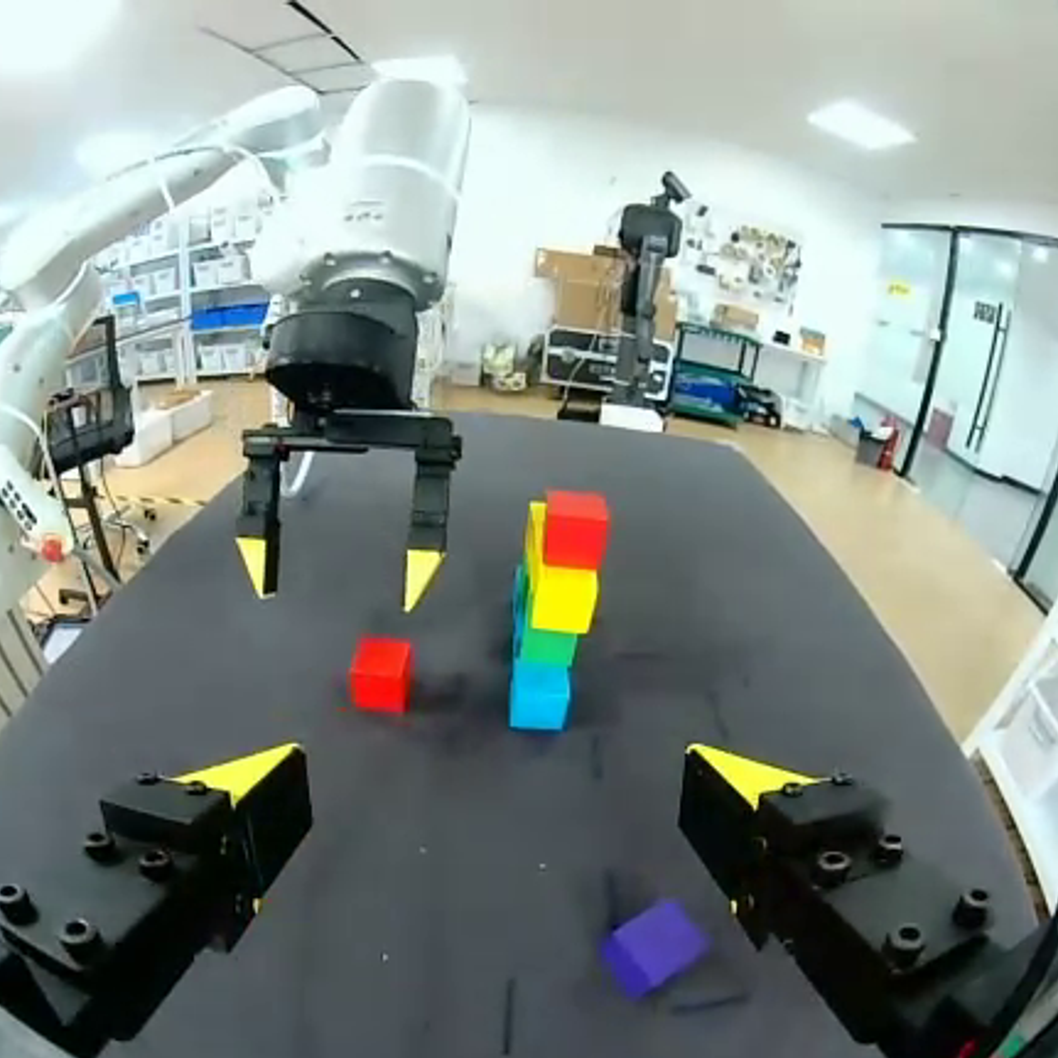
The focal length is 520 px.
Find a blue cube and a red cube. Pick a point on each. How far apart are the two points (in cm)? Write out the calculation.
Blue cube: pixel (538, 688), depth ≈ 27.6 cm
Red cube: pixel (381, 668), depth ≈ 27.6 cm
Offset in the image plane ≈ 8.7 cm
Depth offset = 27.6 − 27.6 = 0.0 cm
Total distance = √(offset in the image plane² + depth offset²) = √(8.7² + 0.0²) = 8.7 cm
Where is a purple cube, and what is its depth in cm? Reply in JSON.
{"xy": [649, 951], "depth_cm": 15.4}
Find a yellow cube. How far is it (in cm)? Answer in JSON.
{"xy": [560, 607], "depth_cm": 26.8}
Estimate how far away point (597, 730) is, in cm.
29.1
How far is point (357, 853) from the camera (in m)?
0.211
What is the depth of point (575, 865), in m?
0.217
